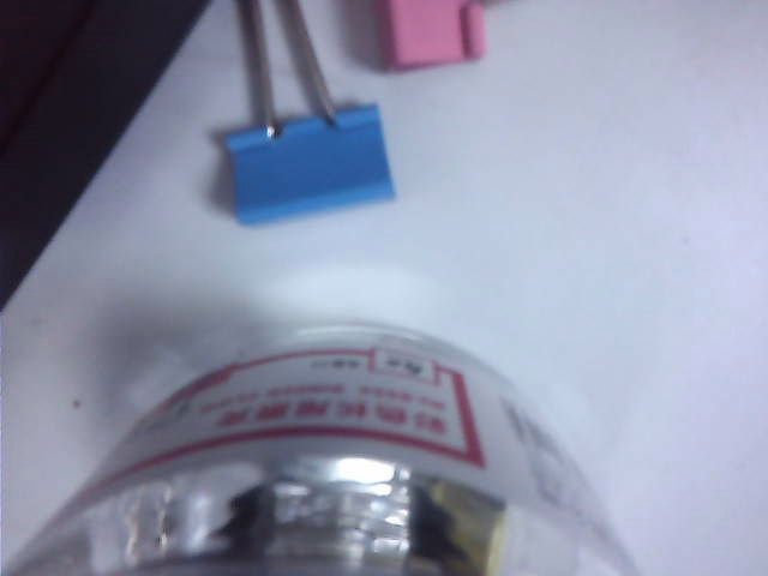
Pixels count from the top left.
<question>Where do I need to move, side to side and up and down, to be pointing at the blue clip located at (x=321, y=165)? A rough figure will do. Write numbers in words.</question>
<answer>Two millimetres left, fifty-five millimetres up</answer>
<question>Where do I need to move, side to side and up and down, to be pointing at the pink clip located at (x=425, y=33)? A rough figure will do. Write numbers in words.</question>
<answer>Thirteen millimetres right, seventy-three millimetres up</answer>
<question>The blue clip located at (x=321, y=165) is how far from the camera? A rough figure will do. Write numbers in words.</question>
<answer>Eighty-six millimetres</answer>
